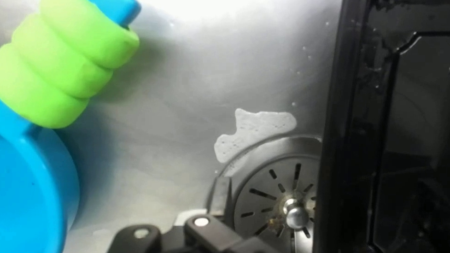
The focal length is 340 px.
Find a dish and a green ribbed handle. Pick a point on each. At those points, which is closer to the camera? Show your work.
Dish: at (447, 97), depth ≈ 18.4 cm
Green ribbed handle: at (60, 57), depth ≈ 12.2 cm
Depths: 12.2 < 18.4
Closer: green ribbed handle
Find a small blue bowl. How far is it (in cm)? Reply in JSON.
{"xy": [9, 189], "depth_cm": 18.9}
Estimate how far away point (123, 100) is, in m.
0.179
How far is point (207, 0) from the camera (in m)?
0.167
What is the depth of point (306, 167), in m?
0.196
